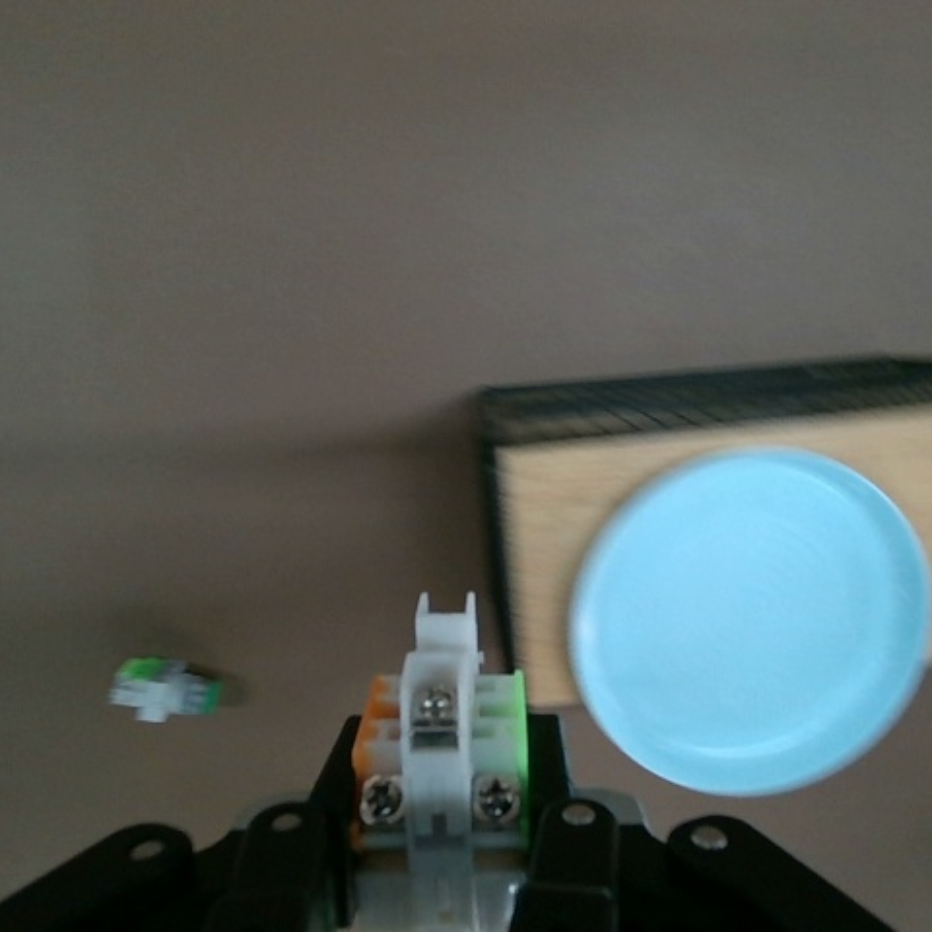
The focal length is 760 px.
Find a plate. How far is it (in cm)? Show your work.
Location: (756, 602)
Opposite edges: (571, 622), (931, 622)
Size in the image = 931 − 571 = 360 px
True size ≈ 18.9 cm
Distance from the camera = focal length × true size ÷ size in the image = 760 × 18.9 ÷ 360 = 39.9 cm
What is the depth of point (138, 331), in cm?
49.8
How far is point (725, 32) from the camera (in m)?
0.48
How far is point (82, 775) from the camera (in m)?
0.56
